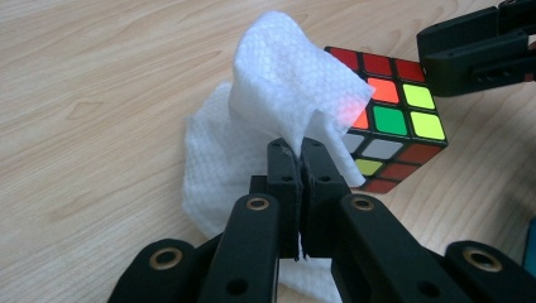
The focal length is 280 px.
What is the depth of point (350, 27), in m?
0.255
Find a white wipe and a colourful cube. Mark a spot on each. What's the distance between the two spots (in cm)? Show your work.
White wipe: pixel (285, 95), depth ≈ 9.2 cm
Colourful cube: pixel (392, 120), depth ≈ 12.3 cm
Gap in the image plane ≈ 5.1 cm
Depth gap = 12.3 - 9.2 = 3.1 cm
Straight-line distance = √(gap in the image plane² + depth gap²) = √(5.1² + 3.1²) = 6.0 cm
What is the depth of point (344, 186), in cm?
7.5
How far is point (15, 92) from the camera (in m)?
0.169
